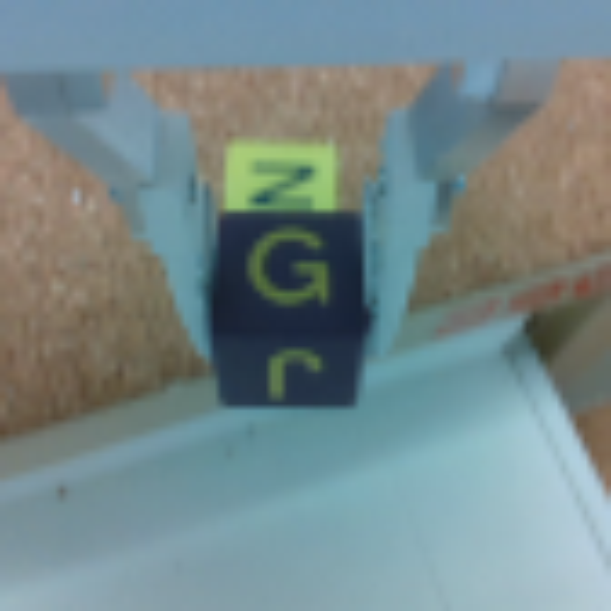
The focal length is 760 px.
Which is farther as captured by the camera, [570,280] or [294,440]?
[294,440]

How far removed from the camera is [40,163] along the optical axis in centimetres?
27.9

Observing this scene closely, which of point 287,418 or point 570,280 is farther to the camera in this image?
point 287,418

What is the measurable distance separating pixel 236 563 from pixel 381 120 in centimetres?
19.1

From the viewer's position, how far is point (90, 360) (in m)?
0.25

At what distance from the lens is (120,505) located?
1.080 ft

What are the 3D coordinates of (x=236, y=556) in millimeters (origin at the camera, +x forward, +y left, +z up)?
(323, 32, -105)

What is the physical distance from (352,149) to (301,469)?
0.14 meters

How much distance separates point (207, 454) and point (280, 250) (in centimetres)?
17.5

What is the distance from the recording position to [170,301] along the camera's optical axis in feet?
0.85

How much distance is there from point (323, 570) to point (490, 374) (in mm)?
118

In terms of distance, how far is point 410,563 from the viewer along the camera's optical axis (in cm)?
32.3

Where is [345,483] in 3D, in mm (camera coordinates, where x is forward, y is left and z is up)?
(336, -14, -78)

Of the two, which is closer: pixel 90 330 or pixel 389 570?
pixel 90 330

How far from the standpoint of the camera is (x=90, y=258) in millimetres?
265

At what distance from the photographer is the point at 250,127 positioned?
0.945 ft

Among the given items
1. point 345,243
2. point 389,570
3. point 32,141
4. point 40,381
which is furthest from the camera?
point 389,570

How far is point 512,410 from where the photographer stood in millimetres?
353

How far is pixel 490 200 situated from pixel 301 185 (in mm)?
82

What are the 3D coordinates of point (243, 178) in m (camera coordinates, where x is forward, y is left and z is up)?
(0.236, 0.021, 0.040)

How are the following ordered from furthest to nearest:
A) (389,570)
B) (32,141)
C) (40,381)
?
(389,570) → (32,141) → (40,381)

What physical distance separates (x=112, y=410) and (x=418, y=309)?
110 millimetres

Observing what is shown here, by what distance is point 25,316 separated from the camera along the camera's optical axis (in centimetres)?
25.6
